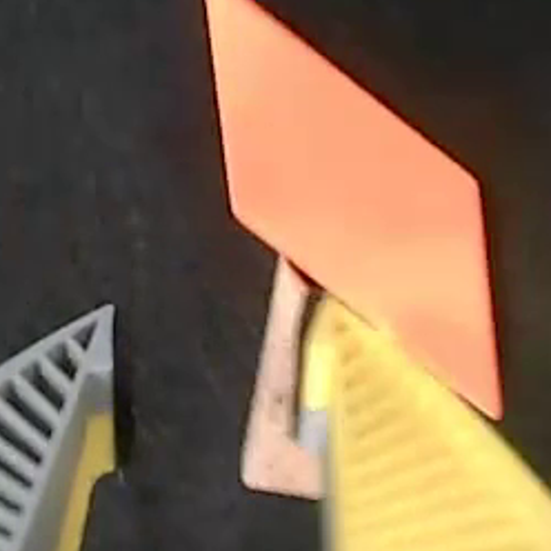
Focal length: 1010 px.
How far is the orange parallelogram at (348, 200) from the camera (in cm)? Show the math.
True span ≈ 2.5 cm
Endpoints: (296, 266), (408, 125)
Span in the image = √((408 − 296)² + (266 − 125)²) = 180 px
Depth = focal length × true span ÷ span in the image = 1010 × 2.5 ÷ 180 = 14.0 cm
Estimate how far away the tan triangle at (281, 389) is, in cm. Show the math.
True span ≈ 3.5 cm
Endpoints: (281, 258), (281, 494)
Span in the image = 494 − 258 = 236 px
Depth = focal length × true span ÷ span in the image = 1010 × 3.5 ÷ 236 = 15.0 cm
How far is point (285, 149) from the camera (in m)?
0.141
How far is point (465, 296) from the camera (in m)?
0.142
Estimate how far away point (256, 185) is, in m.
0.143
